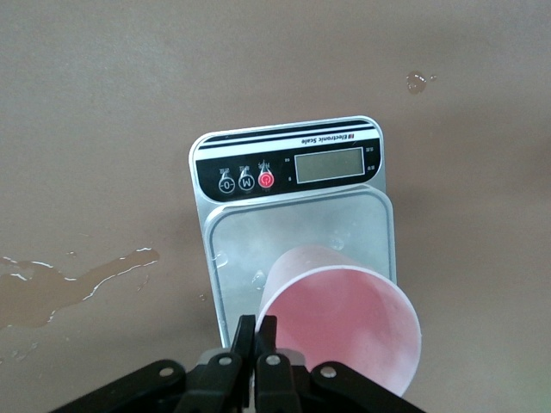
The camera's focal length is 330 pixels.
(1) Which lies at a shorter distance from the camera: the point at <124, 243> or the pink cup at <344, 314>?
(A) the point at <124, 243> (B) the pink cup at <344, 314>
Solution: (B)
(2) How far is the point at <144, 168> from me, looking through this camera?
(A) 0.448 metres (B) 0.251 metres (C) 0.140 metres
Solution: (B)
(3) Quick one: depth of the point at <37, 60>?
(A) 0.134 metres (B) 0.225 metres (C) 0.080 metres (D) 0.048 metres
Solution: (B)
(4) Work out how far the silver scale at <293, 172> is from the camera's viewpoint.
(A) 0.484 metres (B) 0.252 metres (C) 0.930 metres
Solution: (B)
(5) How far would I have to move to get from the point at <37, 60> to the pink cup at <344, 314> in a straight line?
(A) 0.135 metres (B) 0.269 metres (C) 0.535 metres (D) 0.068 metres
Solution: (B)
